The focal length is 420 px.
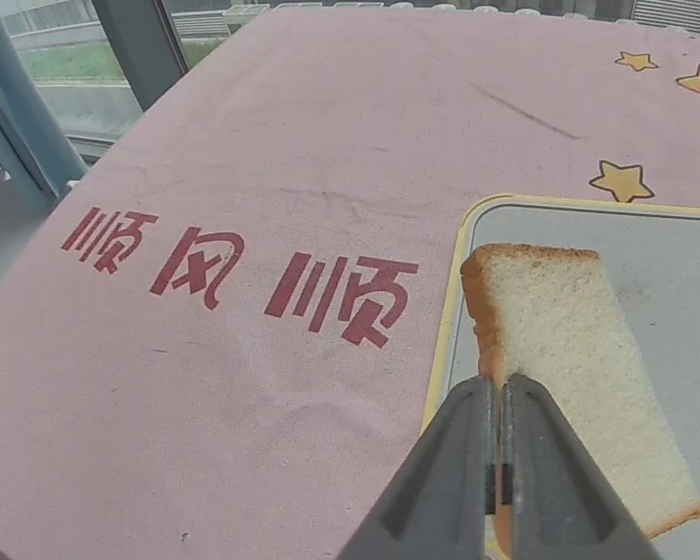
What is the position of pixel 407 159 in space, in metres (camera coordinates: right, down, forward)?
(0.034, -0.074, 0.254)

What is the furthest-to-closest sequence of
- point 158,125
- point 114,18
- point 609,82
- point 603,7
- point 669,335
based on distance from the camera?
point 114,18 > point 603,7 > point 158,125 > point 609,82 > point 669,335

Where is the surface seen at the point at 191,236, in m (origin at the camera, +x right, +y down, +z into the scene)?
(-0.095, -0.023, 0.257)

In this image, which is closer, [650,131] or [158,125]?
[650,131]

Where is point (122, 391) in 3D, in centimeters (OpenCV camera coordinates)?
(-11.2, 5.7, 21.0)

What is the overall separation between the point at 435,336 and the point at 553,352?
0.095m

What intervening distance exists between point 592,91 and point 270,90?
10.36 inches

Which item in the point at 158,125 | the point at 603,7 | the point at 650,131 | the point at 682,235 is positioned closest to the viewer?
the point at 682,235

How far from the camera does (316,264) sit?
22.4 cm

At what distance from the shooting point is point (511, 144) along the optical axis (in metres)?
0.241

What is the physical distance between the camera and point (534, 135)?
0.241 m

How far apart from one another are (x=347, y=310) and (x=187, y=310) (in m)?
0.086

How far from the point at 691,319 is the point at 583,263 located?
10.8 cm

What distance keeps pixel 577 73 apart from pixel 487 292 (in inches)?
11.04

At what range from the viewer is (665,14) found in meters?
0.544

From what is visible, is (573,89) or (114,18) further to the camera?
(114,18)

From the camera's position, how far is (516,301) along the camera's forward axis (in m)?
0.093

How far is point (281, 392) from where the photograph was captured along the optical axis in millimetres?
191

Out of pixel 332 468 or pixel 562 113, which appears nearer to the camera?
pixel 332 468

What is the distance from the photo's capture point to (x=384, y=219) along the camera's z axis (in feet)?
0.758

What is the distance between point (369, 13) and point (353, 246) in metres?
0.317

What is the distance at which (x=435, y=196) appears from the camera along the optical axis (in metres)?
0.231

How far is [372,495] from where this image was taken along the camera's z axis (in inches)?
6.17
